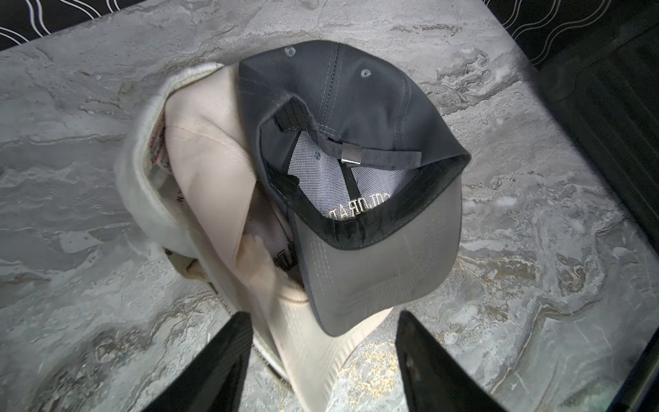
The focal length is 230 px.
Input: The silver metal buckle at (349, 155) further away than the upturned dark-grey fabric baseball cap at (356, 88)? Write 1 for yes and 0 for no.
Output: 1
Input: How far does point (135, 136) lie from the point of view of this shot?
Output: Point (135, 136) sits about 0.134 m away.
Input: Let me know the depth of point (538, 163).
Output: 0.331 m or so.
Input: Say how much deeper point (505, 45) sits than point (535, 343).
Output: I'd say 0.096 m.
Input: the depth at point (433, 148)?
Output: Its depth is about 0.223 m.
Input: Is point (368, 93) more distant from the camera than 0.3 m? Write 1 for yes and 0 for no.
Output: 0
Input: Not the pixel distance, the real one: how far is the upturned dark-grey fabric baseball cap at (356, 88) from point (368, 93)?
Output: It's about 0.013 m.
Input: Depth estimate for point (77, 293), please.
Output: Somewhere near 0.214 m.
